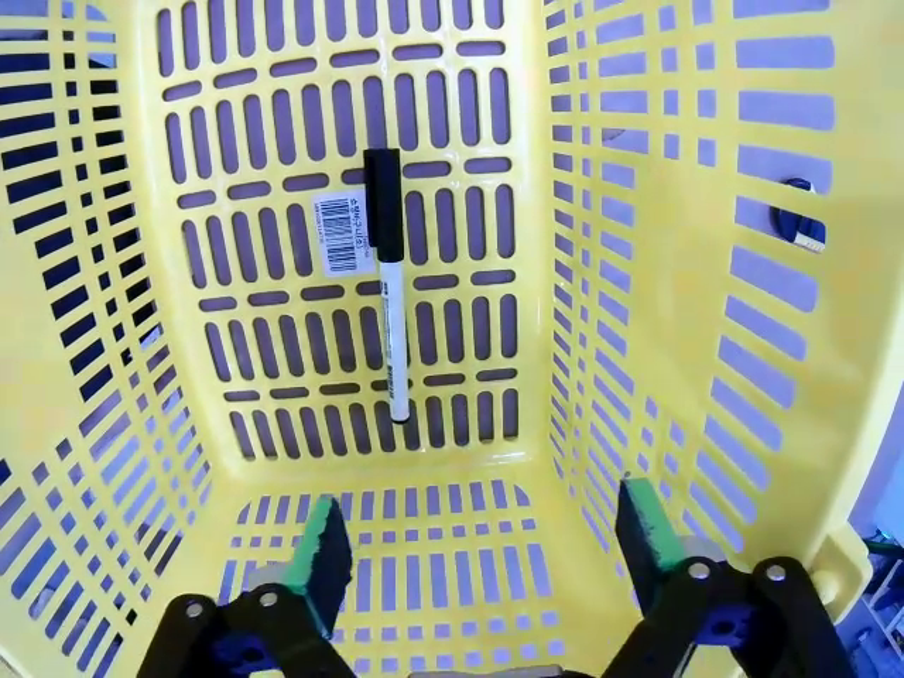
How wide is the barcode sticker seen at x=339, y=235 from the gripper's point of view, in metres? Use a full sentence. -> Edge to edge, the barcode sticker seen at x=339, y=235 spans 0.023 m.
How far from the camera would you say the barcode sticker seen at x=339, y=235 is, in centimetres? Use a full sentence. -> The depth of the barcode sticker seen at x=339, y=235 is 22.9 cm.
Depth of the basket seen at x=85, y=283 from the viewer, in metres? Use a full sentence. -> The estimated depth of the basket seen at x=85, y=283 from the camera is 0.169 m.
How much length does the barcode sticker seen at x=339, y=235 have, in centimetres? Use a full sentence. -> Physically, the barcode sticker seen at x=339, y=235 is about 4.0 cm in length.
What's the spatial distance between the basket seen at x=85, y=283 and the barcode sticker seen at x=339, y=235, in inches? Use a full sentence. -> The estimated distance from the barcode sticker seen at x=339, y=235 to the basket seen at x=85, y=283 is 4.6 in.
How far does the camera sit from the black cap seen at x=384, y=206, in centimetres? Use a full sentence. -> The range from the camera to the black cap seen at x=384, y=206 is 21.4 cm.
